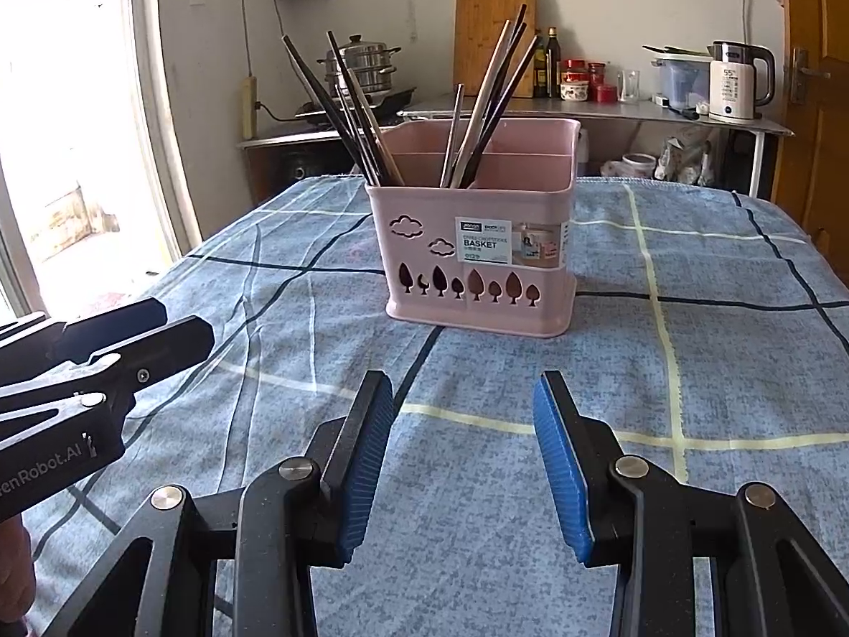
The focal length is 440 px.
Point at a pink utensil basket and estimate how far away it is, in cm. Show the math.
Position in the image: (477, 256)
Edges: (375, 224), (568, 228)
Span in pixels = √((568 − 375)² + (228 − 224)²) = 193 px
Physical span ≈ 13.9 cm
Depth = focal length × physical span / span in pixels = 440 × 13.9 / 193 = 31.7 cm
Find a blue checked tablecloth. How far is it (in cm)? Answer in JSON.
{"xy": [750, 367], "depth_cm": 25.1}
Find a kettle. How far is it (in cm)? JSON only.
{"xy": [739, 80], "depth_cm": 96.3}
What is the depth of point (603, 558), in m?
0.064
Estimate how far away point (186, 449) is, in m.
0.226
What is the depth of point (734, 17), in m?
1.203
